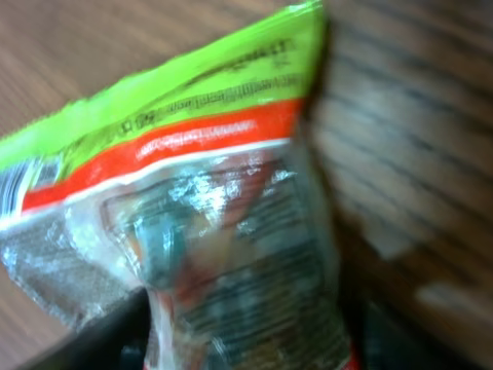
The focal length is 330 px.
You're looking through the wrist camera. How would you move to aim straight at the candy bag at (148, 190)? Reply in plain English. That's 0.027 m to the left and 0.034 m up.
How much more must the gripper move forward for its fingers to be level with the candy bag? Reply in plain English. About 0.005 m along the axis.
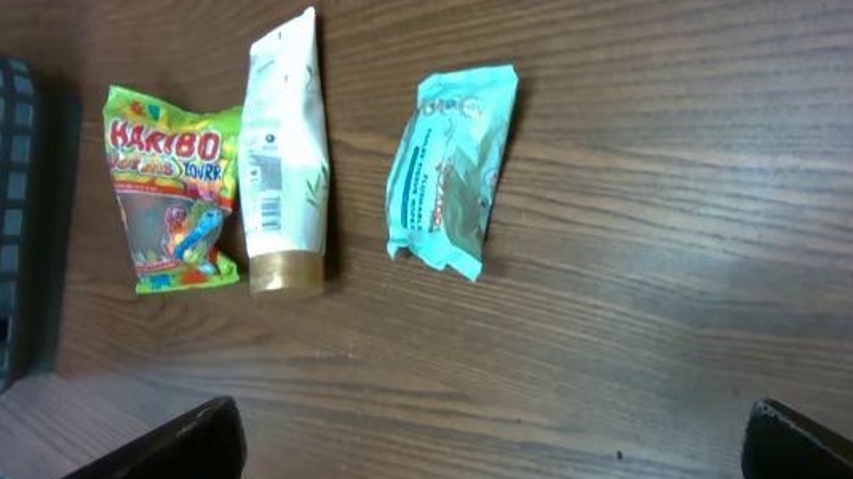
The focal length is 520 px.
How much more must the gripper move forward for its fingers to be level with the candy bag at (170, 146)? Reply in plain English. About 0.344 m along the axis.
